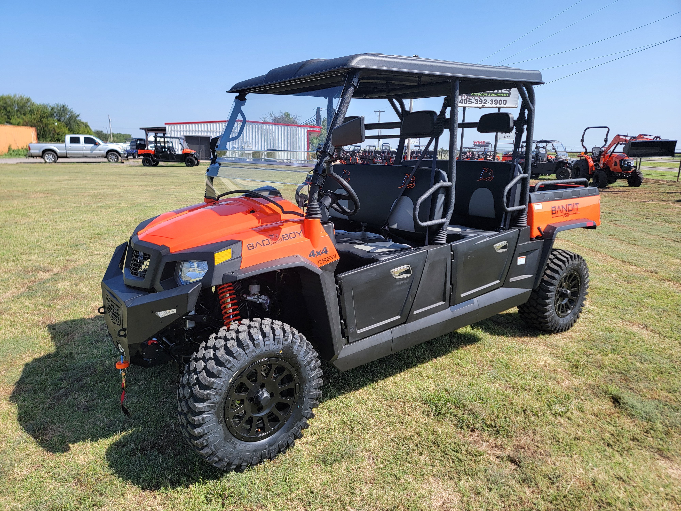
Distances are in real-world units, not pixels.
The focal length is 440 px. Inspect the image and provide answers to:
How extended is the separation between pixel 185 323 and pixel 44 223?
8.23 m

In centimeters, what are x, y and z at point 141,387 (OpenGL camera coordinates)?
(-150, -99, -334)

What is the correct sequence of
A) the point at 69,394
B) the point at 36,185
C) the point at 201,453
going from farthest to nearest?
the point at 36,185, the point at 69,394, the point at 201,453

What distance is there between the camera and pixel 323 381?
3469 millimetres

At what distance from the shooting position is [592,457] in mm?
2654

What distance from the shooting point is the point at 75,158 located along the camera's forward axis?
101 ft

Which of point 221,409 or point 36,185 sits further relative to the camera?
point 36,185

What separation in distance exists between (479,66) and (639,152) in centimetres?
1794

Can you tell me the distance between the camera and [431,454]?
268 centimetres

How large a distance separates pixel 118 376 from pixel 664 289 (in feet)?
20.1

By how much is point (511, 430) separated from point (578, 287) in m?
2.17

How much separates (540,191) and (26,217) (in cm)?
1021

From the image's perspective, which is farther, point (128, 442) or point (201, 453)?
point (128, 442)

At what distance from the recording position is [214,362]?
7.74 ft

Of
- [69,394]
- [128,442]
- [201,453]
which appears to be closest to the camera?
[201,453]

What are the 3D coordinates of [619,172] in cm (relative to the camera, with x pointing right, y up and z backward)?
(1095, 326, -1741)

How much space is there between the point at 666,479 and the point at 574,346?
65.8 inches

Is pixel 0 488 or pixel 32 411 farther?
pixel 32 411

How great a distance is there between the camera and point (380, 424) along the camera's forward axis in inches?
117

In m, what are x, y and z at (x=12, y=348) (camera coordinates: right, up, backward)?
(-2.88, -0.82, -3.88)

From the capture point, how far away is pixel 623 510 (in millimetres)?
2287

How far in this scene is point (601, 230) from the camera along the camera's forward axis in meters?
9.23

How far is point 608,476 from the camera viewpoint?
2.50 meters
